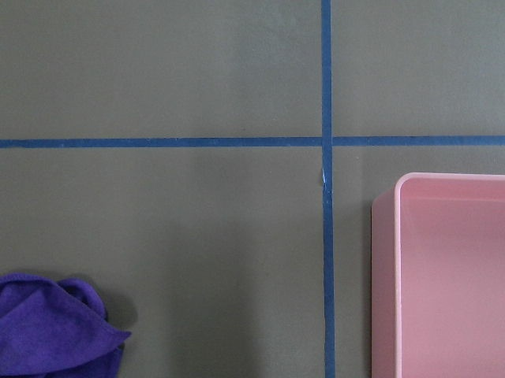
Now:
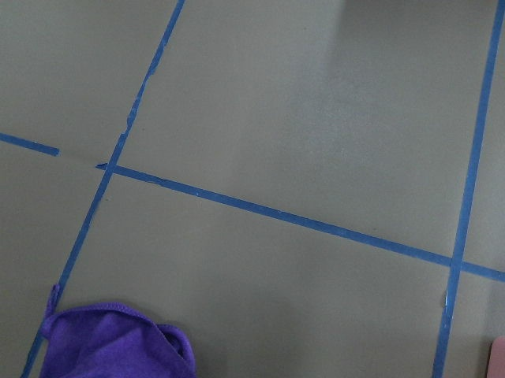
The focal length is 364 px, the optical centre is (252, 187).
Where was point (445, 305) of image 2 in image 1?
[324, 183]
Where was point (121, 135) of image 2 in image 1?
out of view
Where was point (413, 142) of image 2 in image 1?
[264, 32]
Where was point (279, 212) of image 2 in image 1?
[148, 139]
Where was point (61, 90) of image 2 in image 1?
out of view
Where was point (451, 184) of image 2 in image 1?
[308, 65]
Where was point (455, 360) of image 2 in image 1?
[342, 229]
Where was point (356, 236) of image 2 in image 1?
[228, 142]
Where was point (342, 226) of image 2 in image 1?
[212, 136]
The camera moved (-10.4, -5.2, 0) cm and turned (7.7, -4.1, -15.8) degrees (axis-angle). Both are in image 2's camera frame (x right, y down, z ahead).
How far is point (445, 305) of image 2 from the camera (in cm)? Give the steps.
Same point in image 1: (324, 183)
Lens distortion: small
Without the rotation = (324, 183) rotated by (-7.7, 4.1, 15.8) degrees = (344, 256)
Disparity in x = 344 - 445 = -101 px
Pixels from centre = 344 - 252 = 92 px
Depth = (focal length * move right - pixels from centre * move ahead) / disparity = (364 * (-10.4) - 92 * 0) / (-101) = (-3785.6 - 0) / (-101) = -3785.6 / (-101) = 37.5 cm
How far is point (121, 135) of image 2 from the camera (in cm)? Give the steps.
Same point in image 1: out of view, so can't triangulate
Estimated depth ~ 45.0 cm
